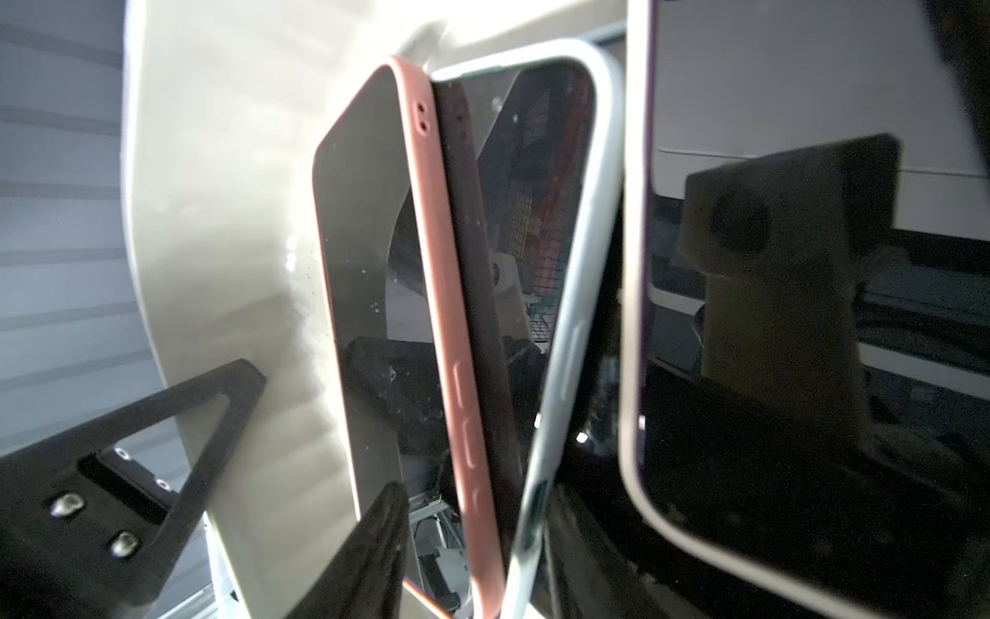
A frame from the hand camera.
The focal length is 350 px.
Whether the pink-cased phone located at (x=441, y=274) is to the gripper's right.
Nope
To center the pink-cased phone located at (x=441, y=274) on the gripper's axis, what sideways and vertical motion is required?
0.4 inches to the left, 2.2 inches up
